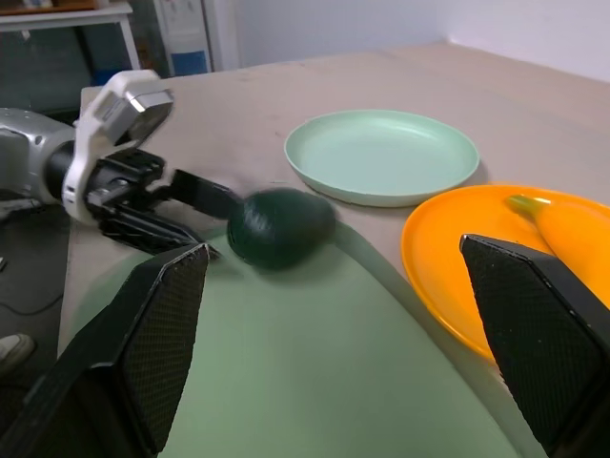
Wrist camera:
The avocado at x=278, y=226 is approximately 7.0 cm in width.
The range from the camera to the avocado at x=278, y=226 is 25.0 cm.
